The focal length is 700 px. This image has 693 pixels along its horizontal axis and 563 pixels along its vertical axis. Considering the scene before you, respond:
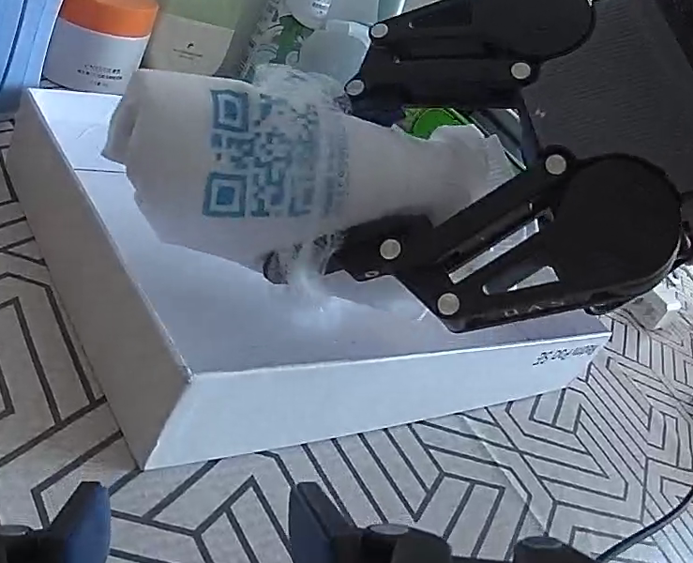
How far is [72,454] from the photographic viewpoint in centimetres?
18.8

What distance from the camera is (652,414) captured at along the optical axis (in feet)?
1.38

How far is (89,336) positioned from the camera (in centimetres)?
22.0

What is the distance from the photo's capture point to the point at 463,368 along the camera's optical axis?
27.4 centimetres

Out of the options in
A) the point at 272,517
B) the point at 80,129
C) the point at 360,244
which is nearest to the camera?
the point at 272,517

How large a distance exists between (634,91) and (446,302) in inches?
3.89

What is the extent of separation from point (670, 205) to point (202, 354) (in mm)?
154

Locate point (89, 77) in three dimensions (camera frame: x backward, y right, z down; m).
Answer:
(-0.392, -0.150, -0.127)

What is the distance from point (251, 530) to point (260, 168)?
108 mm

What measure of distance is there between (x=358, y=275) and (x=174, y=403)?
0.08 m

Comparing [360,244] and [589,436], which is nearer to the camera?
[360,244]

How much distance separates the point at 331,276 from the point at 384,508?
82mm

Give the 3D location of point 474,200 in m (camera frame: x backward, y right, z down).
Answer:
(-0.244, 0.046, -0.029)

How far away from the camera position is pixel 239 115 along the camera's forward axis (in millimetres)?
206

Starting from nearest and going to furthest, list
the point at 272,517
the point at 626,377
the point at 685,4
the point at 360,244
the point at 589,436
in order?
1. the point at 685,4
2. the point at 272,517
3. the point at 360,244
4. the point at 589,436
5. the point at 626,377

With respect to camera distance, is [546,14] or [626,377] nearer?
[546,14]

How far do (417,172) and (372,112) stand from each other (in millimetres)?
37

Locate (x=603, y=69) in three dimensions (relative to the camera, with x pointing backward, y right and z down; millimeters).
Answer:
(-227, 93, -74)

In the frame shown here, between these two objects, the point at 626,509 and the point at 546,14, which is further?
the point at 626,509

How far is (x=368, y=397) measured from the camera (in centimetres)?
24.5

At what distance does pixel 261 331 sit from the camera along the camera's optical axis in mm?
224

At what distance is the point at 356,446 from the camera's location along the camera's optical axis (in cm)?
25.5

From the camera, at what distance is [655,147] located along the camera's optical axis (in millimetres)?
213
